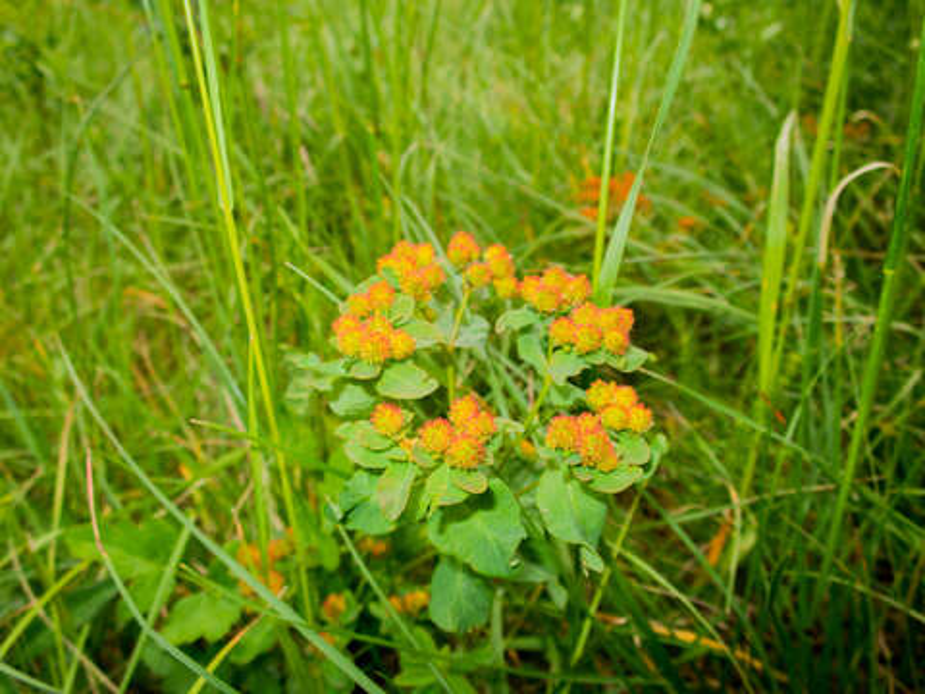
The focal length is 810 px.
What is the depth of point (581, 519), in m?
0.219
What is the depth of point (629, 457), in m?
0.222
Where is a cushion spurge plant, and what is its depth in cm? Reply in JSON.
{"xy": [484, 417], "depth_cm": 22.0}
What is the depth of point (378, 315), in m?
0.240
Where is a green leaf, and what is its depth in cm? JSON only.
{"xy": [128, 546], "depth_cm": 27.9}
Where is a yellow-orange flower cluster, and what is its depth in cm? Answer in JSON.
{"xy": [594, 328], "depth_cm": 22.7}
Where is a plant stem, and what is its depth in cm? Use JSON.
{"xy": [453, 346], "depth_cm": 25.2}
